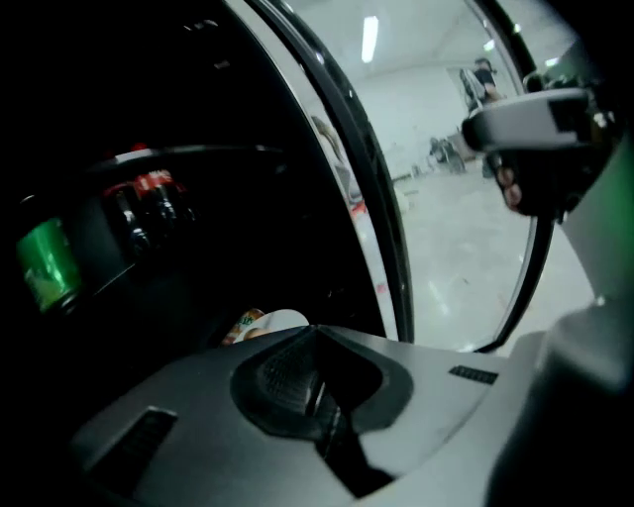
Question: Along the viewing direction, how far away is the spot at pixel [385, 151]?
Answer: 2.91 m

